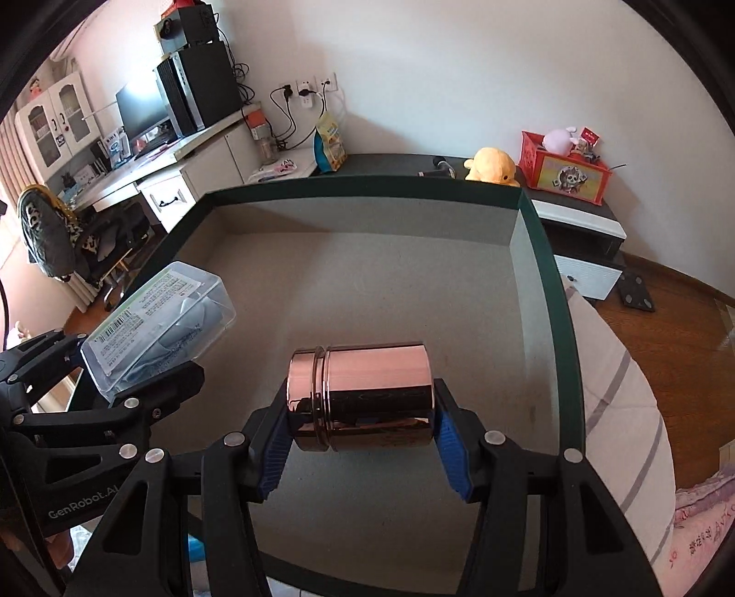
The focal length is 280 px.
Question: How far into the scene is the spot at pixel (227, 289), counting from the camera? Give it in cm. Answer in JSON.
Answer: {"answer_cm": 20.7}

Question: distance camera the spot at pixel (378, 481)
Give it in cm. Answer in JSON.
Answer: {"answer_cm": 11.8}

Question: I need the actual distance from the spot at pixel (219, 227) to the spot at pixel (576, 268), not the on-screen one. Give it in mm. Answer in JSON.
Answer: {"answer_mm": 1034}

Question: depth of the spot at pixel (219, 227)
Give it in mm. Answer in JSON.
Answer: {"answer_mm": 239}

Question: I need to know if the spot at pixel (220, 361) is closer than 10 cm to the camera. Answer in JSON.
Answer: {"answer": false}

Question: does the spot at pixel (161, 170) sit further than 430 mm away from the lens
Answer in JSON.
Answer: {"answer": true}

